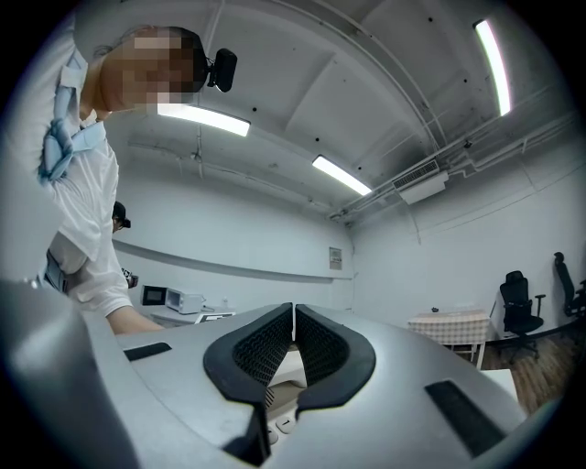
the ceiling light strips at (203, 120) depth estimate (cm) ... 111
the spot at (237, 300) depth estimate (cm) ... 208
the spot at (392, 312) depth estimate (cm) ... 226
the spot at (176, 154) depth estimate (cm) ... 166
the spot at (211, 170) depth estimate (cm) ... 217
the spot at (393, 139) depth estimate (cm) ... 169
